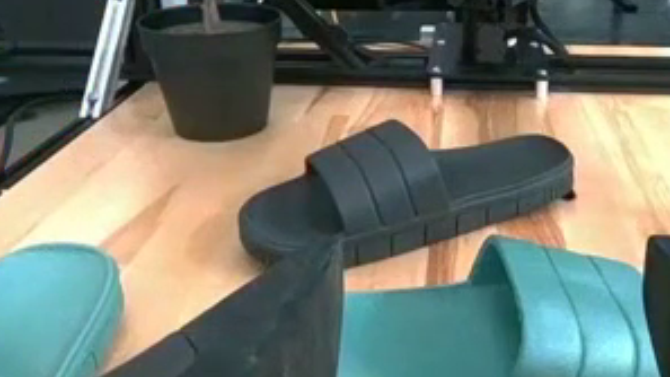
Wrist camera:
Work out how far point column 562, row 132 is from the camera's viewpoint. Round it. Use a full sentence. Measured from the camera, point column 562, row 132 is 64 cm away.
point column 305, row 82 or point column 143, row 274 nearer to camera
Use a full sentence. Of point column 305, row 82 and point column 143, row 274, nearest the camera position is point column 143, row 274.
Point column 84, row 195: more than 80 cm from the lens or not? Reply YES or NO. NO.
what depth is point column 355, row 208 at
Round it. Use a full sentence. The picture puts point column 355, row 208 at a depth of 44 cm.
